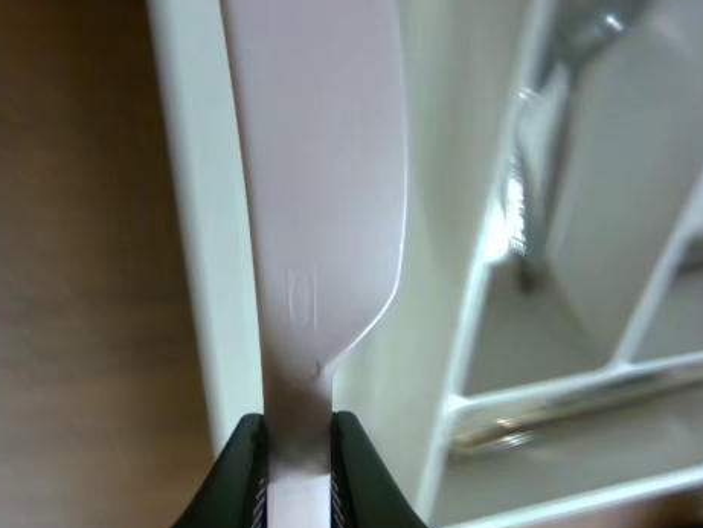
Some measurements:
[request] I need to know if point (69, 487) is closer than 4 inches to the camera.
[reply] no
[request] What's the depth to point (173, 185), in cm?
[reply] 17.2 centimetres
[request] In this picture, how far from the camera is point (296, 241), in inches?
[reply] 2.9 inches
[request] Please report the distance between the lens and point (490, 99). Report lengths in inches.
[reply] 7.3 inches
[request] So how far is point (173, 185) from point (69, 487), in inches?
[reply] 6.8 inches
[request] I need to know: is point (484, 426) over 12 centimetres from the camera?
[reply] yes
